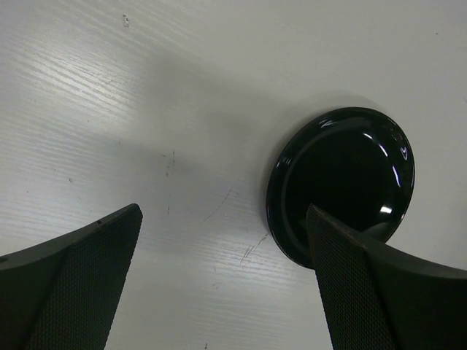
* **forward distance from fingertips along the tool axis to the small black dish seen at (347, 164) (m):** 0.086
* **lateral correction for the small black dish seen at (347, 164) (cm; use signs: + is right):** 10.5
